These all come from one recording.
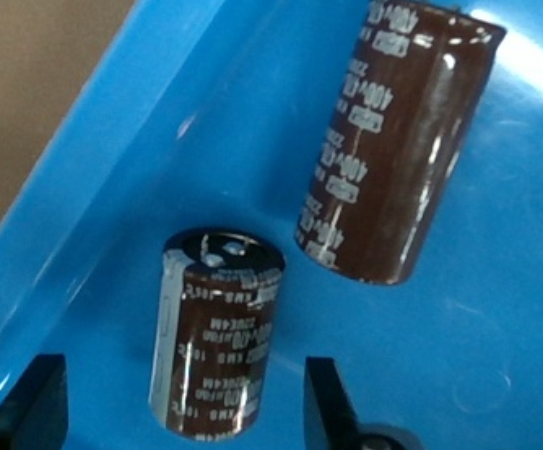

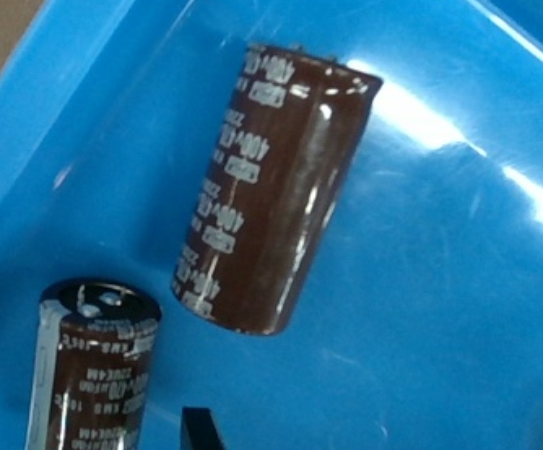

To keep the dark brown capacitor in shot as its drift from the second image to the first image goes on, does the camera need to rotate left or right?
right

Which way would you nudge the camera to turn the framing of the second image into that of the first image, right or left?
left

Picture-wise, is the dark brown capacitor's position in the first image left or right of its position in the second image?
right

